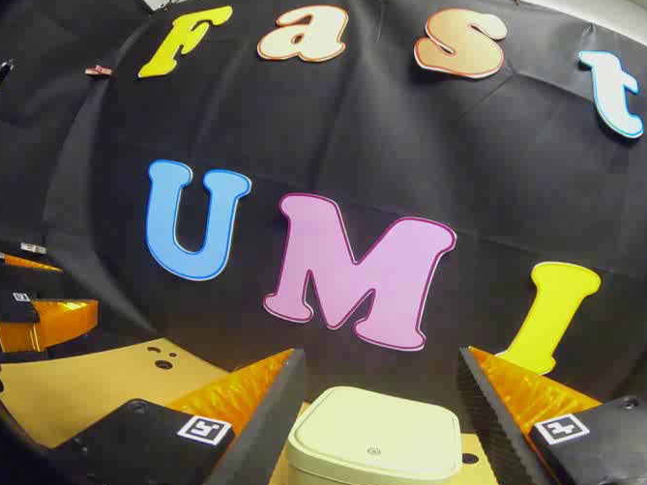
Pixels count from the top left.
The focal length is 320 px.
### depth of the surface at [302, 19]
581mm

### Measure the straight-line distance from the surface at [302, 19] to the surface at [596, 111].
729mm

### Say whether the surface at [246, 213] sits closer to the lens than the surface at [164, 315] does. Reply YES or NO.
YES

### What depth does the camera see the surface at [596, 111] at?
396mm

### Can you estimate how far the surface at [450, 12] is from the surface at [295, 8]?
390mm

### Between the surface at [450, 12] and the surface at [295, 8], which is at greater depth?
The surface at [295, 8]

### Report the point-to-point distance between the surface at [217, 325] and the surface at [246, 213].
340mm

